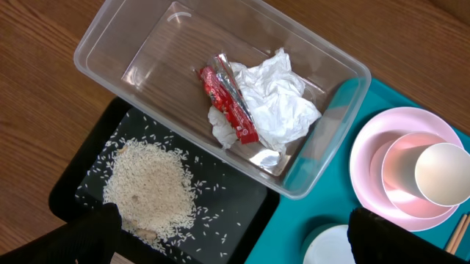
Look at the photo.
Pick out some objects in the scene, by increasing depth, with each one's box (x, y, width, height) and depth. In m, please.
white paper cup: [384, 143, 86, 63]; 0.286 m
red plastic wrapper: [199, 54, 60, 90]; 0.325 m
pink bowl: [371, 132, 81, 87]; 0.328 m
crumpled white tissue: [209, 48, 112, 105]; 0.340 m
white rice pile: [104, 140, 91, 112]; 0.355 m
white lid: [303, 225, 52, 39]; 0.359 m
black tray: [49, 98, 230, 166]; 0.364 m
wooden chopstick: [445, 214, 23, 39]; 0.371 m
teal tray: [246, 79, 224, 185]; 0.372 m
clear plastic container: [74, 0, 297, 199]; 0.372 m
pink plate: [350, 107, 113, 124]; 0.378 m

